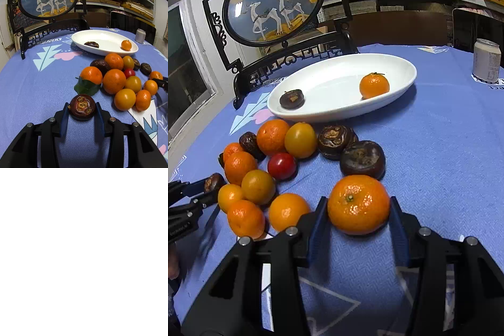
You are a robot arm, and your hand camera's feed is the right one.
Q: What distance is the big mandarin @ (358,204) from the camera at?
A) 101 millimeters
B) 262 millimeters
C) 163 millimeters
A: A) 101 millimeters
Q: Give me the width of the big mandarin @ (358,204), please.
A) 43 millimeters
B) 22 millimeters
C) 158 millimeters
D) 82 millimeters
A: A) 43 millimeters
